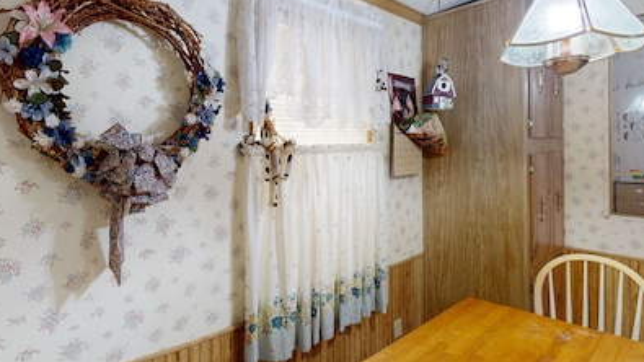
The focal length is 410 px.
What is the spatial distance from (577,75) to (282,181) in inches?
79.7

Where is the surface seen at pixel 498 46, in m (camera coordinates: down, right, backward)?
(-0.80, 1.07, -2.56)

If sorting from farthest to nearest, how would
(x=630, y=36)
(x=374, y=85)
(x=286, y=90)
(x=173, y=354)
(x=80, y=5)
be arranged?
(x=374, y=85), (x=286, y=90), (x=173, y=354), (x=80, y=5), (x=630, y=36)

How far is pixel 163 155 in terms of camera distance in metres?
1.43

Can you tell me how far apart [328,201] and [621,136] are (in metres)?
1.83

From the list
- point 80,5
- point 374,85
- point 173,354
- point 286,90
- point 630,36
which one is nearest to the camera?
point 630,36

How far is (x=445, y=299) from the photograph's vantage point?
9.26 ft

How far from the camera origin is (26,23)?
122cm

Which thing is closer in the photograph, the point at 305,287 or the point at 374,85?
the point at 305,287

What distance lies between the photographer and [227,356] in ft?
5.80

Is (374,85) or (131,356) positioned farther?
(374,85)

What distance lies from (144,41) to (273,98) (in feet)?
2.01

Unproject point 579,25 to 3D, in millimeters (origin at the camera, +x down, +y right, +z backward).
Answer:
(-405, 680, -1116)

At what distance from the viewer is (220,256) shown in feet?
5.78

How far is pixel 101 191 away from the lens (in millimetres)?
1384

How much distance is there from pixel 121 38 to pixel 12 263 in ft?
2.69

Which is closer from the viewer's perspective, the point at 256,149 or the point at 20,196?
the point at 20,196

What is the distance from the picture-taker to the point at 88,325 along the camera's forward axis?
55.0 inches

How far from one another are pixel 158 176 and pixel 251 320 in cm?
77

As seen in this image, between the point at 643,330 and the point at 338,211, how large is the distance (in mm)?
1947

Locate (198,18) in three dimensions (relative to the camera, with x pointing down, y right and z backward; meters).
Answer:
(-0.64, -0.49, -1.71)

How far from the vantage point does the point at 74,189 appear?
1.38m

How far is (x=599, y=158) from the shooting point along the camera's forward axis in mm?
2553
